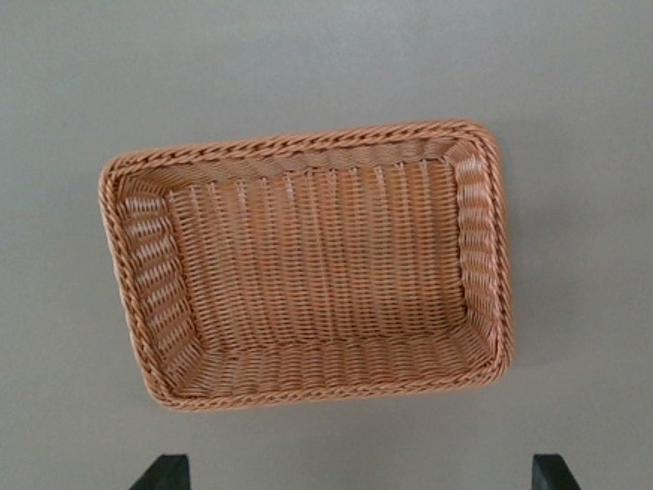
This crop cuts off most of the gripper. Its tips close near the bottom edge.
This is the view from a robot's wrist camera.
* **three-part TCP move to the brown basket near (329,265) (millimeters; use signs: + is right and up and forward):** [-58, +11, +403]
